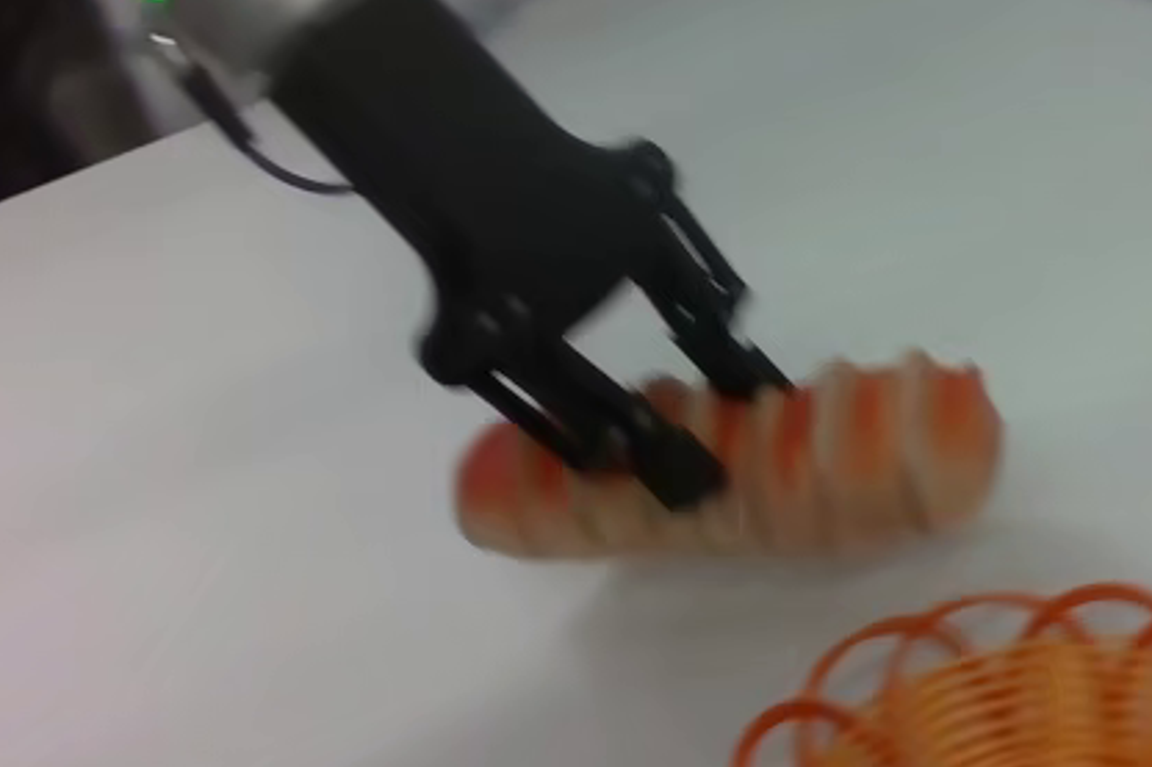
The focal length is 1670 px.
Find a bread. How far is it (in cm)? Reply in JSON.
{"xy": [854, 444], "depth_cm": 41.5}
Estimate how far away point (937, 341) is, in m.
0.552
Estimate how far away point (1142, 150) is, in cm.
63.0
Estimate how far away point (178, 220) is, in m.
0.795
